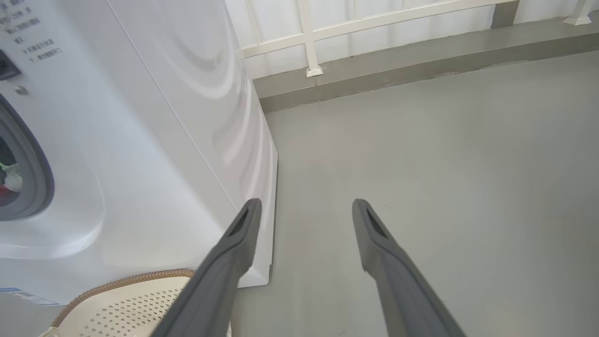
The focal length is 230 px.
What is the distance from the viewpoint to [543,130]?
1.943ft

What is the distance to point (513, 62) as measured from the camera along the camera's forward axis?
2.904 ft

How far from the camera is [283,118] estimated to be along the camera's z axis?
3.400ft

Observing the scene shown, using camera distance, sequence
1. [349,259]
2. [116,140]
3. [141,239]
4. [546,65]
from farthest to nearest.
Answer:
[546,65]
[349,259]
[141,239]
[116,140]

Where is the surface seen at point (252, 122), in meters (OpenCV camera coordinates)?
(-0.116, -0.152, 0.547)

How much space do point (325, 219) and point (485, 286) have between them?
321 millimetres

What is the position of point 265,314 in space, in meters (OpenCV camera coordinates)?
(-0.069, 0.243, 0.443)

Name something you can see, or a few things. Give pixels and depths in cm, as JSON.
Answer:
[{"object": "white railing", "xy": [309, 42], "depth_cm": 102.6}, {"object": "washing machine", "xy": [141, 164], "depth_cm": 23.6}]

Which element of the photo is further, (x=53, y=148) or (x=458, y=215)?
(x=458, y=215)

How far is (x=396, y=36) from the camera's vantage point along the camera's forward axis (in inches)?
44.02

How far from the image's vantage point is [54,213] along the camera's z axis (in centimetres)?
31.2

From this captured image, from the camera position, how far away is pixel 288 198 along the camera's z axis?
0.66 metres

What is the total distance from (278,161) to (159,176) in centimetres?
56.6

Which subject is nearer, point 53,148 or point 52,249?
point 53,148

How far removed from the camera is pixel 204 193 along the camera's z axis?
294 millimetres

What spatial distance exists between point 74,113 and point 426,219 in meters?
0.57

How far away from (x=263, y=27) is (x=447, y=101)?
81.1cm

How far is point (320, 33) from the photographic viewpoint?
1.01 m
